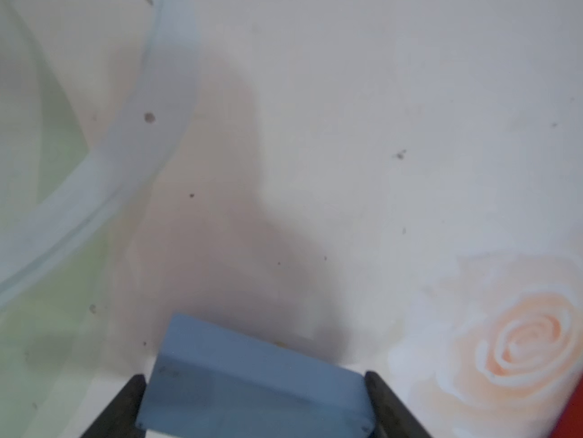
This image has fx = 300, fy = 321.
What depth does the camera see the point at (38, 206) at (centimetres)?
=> 8.1
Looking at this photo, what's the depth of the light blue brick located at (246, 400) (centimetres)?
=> 7.9
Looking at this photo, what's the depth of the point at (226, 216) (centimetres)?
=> 9.0
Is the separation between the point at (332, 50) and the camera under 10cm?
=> yes
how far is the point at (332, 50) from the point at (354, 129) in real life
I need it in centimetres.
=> 2.1
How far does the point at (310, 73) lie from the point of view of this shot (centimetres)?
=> 8.6
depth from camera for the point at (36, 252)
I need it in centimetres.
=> 8.3
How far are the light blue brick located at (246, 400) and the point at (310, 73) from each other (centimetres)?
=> 8.5
